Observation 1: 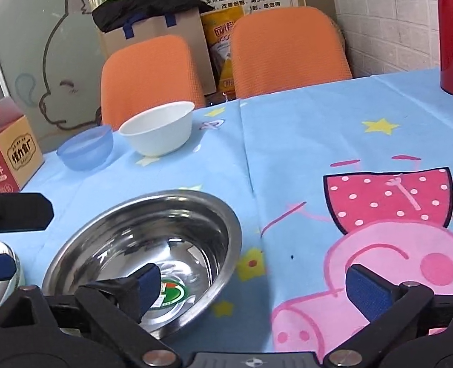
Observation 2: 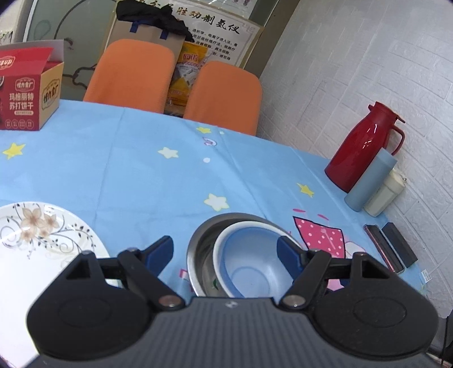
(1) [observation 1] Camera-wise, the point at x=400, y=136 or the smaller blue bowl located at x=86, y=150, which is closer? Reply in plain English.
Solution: Between the point at x=400, y=136 and the smaller blue bowl located at x=86, y=150, the one that comes first in depth is the point at x=400, y=136.
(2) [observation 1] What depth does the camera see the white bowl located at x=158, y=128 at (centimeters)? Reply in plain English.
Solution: The camera is separated from the white bowl located at x=158, y=128 by 39.2 cm.
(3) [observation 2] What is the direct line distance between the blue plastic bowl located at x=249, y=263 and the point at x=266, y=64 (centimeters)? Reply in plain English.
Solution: The point at x=266, y=64 lies at a distance from the blue plastic bowl located at x=249, y=263 of about 140.5 cm.
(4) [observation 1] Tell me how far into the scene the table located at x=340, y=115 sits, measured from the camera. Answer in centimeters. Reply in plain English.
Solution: The z-distance from the camera to the table located at x=340, y=115 is 40.7 cm.
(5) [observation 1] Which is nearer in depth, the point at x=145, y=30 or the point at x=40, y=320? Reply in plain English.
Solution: Comparing how far the point at x=145, y=30 and the point at x=40, y=320 are from the camera, the nearer is the point at x=40, y=320.
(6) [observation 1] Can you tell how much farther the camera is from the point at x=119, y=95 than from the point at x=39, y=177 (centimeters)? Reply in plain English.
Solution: The point at x=119, y=95 is more remote from the camera than the point at x=39, y=177 by 46.8 cm.
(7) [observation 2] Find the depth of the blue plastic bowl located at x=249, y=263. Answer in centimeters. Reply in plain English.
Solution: The z-distance from the camera to the blue plastic bowl located at x=249, y=263 is 24.3 cm.
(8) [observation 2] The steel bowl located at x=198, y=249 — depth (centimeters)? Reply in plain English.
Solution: Looking through the camera, the steel bowl located at x=198, y=249 is about 17.8 cm away.
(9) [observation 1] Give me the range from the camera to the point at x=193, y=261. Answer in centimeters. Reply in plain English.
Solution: Relative to the camera, the point at x=193, y=261 sits at a depth of 22.7 cm.
